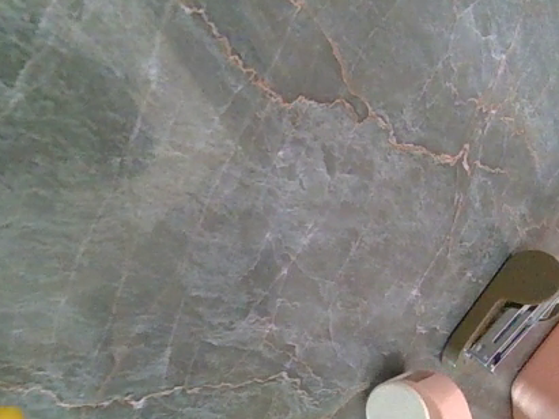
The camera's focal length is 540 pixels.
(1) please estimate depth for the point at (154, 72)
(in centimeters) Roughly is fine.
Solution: 9
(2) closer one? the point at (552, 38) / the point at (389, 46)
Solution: point at (389, 46)
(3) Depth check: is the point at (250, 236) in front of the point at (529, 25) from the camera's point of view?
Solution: yes
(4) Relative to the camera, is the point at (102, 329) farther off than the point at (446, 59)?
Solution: no
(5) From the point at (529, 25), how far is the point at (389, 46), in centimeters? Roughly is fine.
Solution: 7
